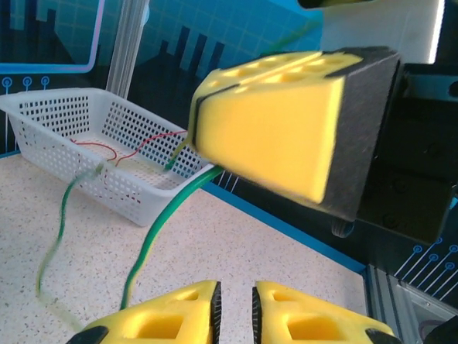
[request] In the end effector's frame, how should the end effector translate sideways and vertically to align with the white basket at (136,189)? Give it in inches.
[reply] left: 5.9; down: 5.4
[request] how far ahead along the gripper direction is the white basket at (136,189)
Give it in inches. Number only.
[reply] 12.9
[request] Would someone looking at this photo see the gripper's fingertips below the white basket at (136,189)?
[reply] yes
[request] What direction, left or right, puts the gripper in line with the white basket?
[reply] left
